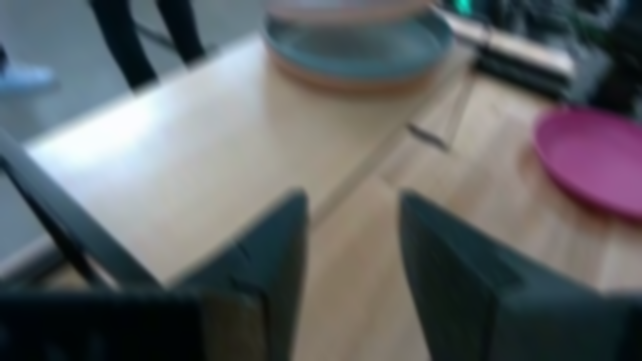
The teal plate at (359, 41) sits 40.6 cm from the camera.
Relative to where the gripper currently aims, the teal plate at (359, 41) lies 2.7 cm to the right and 1.0 cm up.
